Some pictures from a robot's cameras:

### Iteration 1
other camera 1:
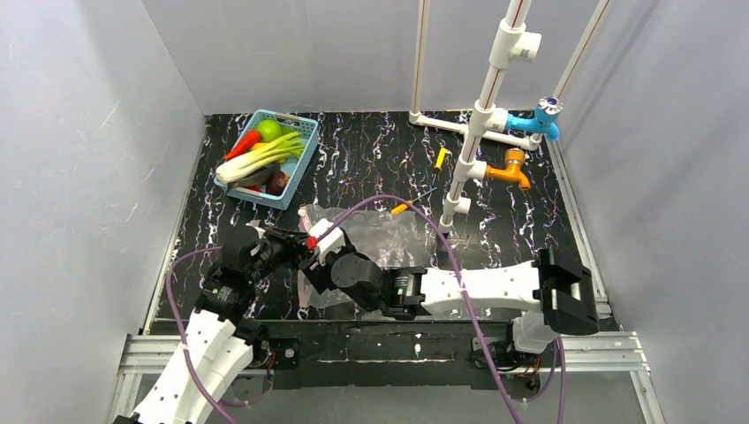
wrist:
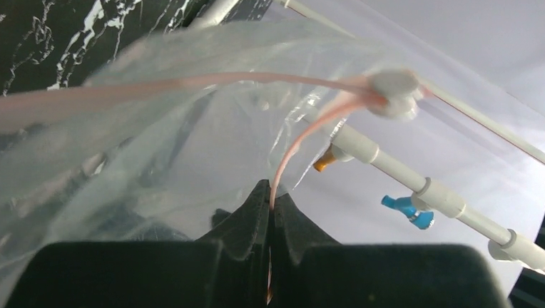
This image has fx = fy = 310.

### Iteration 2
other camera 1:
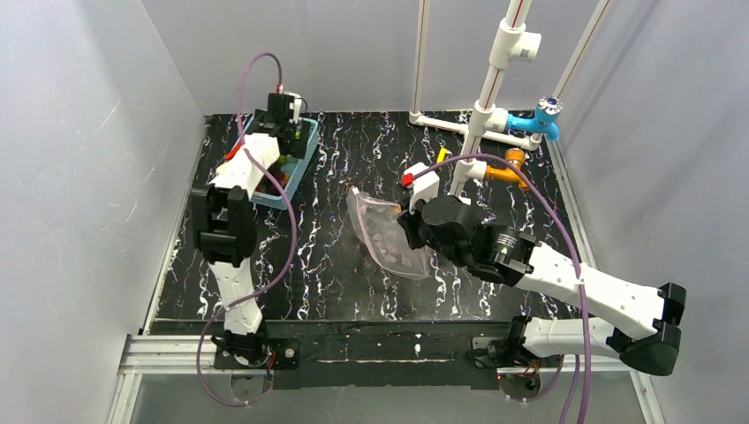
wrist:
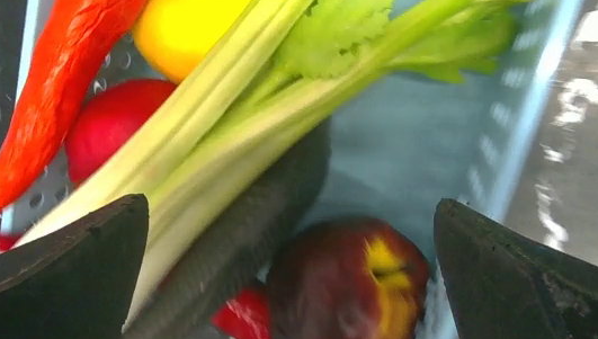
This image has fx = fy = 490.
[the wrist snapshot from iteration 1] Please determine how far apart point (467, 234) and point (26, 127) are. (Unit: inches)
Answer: 37
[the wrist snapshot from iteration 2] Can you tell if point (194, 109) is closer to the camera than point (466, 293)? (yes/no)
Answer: no
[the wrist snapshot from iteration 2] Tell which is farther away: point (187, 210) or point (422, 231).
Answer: point (422, 231)
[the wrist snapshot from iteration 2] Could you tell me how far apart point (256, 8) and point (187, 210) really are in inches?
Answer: 3
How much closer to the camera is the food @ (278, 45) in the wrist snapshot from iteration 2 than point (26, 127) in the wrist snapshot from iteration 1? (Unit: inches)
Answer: 3
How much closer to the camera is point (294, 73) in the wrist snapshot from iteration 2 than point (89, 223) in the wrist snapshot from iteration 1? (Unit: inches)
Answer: 5
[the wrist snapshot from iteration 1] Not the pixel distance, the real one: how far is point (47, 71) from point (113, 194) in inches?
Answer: 6
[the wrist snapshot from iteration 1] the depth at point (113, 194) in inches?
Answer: 13
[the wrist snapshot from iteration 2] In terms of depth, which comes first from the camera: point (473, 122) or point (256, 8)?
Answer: point (256, 8)
